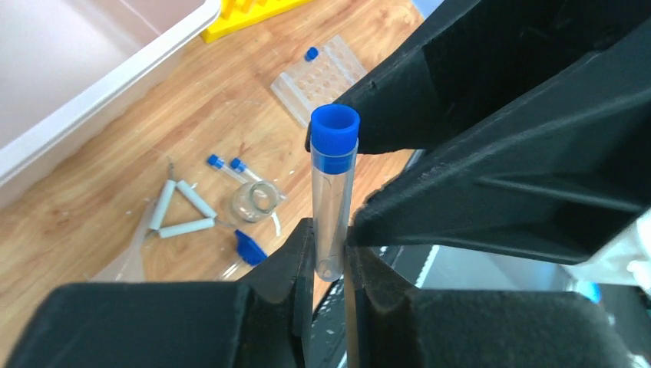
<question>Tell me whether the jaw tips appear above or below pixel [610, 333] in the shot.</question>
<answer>Above.</answer>
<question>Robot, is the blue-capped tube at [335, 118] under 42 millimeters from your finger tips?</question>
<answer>No.</answer>
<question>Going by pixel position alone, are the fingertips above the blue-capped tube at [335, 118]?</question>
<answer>No.</answer>
